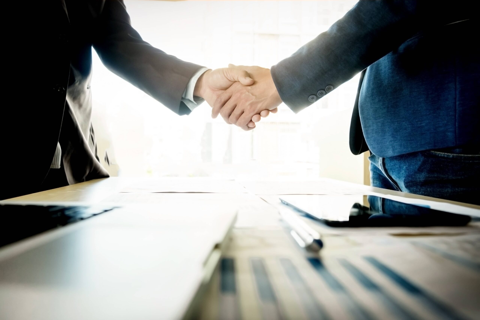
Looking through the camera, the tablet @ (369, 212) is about 30.5 cm away.
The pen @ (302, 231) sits 23.3 cm from the camera.
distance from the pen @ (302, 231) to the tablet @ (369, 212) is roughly 10.7 cm
